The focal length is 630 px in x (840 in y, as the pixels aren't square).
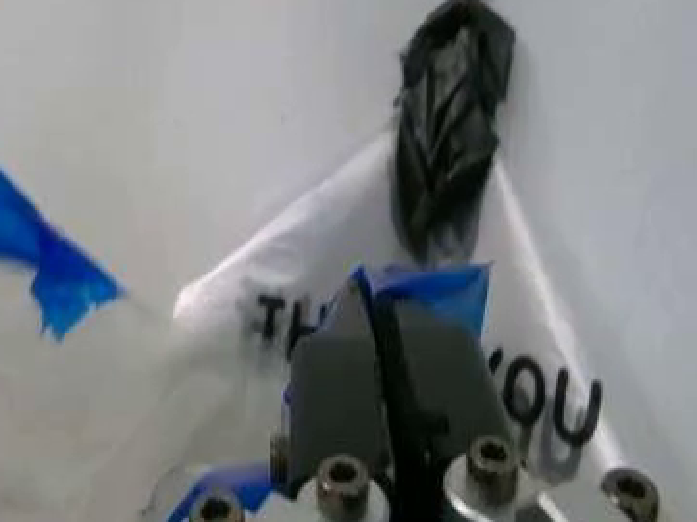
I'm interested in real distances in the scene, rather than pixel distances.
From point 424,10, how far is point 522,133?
3.51 inches

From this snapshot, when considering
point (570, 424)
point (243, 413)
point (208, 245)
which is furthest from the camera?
point (208, 245)

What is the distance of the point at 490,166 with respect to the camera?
38.3 centimetres

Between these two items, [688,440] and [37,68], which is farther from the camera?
[37,68]

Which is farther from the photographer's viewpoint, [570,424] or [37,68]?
[37,68]

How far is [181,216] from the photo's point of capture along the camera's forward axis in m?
0.51

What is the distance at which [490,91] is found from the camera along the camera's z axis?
38.8 centimetres

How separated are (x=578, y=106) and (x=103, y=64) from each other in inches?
15.13

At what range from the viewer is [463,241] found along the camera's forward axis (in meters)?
0.39

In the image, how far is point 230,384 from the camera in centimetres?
41.4

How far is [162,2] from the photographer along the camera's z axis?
0.51 m

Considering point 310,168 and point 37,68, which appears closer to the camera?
point 310,168

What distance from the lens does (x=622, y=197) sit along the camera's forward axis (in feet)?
1.25

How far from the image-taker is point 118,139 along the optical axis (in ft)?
1.75

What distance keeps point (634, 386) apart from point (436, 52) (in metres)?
0.19

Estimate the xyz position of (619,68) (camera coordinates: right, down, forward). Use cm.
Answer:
(15.7, -8.3, 37.9)

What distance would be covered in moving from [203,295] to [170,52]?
178 mm

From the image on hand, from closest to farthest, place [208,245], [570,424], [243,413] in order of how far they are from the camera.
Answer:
[570,424], [243,413], [208,245]

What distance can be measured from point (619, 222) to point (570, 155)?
41 millimetres

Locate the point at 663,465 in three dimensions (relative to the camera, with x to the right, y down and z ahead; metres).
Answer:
(0.186, 0.091, 0.377)

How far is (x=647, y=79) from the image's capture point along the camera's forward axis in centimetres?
37.4

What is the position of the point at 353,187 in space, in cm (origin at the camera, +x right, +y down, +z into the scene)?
(0.3, -3.5, 41.2)

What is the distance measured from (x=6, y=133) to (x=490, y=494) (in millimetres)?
624
